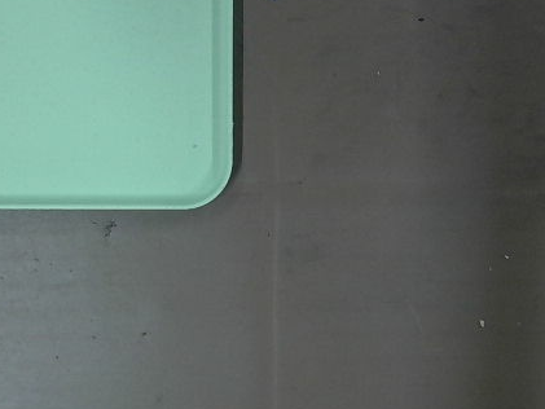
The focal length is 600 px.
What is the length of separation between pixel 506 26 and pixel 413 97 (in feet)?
0.271

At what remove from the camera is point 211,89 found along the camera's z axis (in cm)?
42.8

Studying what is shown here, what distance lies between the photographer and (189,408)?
0.444 m

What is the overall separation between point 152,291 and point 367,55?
0.756 ft

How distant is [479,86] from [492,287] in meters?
0.149

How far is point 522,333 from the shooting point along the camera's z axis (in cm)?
46.0

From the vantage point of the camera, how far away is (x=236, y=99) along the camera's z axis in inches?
16.91

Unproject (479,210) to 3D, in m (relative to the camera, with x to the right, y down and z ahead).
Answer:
(0.151, 0.004, 0.450)

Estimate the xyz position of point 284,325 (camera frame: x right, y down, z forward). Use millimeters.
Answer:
(9, 90, 445)

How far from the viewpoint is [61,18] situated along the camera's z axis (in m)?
0.414

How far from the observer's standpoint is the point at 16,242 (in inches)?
16.70

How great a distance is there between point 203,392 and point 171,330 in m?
0.053

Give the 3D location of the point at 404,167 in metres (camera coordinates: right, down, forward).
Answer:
(0.095, -0.027, 0.444)

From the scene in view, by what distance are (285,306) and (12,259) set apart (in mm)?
202

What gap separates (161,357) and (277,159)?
17.0 centimetres

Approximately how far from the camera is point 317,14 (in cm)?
43.1

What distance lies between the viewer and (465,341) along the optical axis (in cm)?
45.7

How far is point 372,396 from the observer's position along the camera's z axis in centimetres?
45.5

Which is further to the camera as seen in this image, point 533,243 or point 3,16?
point 533,243
